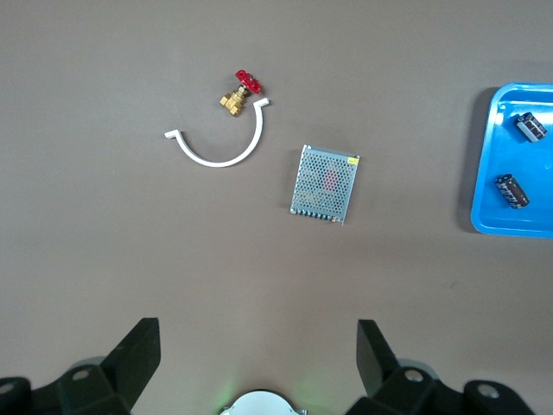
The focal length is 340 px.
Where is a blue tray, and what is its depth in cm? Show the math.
Pixel: (507, 153)
Endpoints: (511, 84), (511, 235)
Apparent size = 235 - 84 = 151 px
Real size ~ 26.5 cm
Distance = focal length * real size / apparent size = 340 * 26.5 / 151 = 59.7 cm
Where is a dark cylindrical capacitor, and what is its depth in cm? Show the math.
Pixel: (507, 185)
Endpoints: (501, 175), (522, 207)
Apparent size = sqrt((522 - 501)**2 + (207 - 175)**2) = 38 px
Real size ~ 6.8 cm
Distance = focal length * real size / apparent size = 340 * 6.8 / 38 = 60.8 cm
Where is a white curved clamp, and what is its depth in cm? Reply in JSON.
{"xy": [174, 134], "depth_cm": 60.8}
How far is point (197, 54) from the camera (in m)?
0.60
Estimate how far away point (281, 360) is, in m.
0.71
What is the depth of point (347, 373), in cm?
71.1
